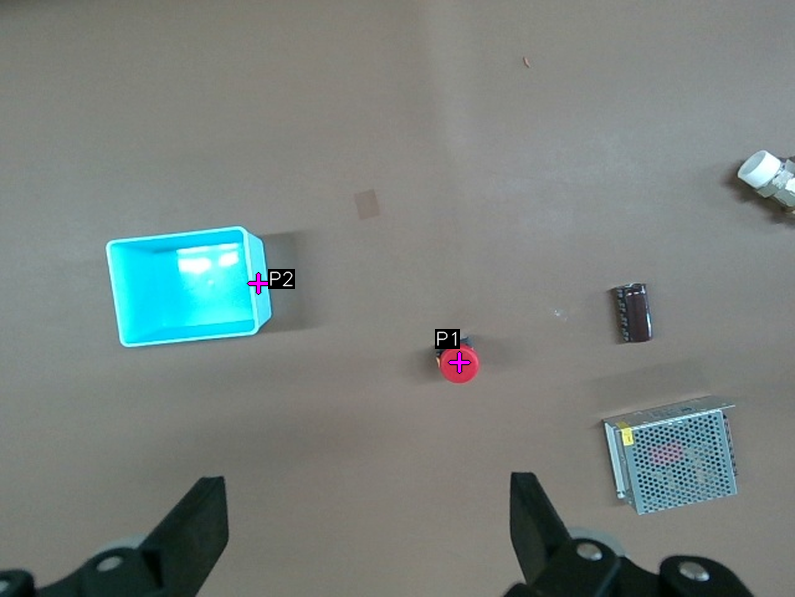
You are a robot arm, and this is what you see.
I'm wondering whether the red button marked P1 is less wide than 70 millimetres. yep
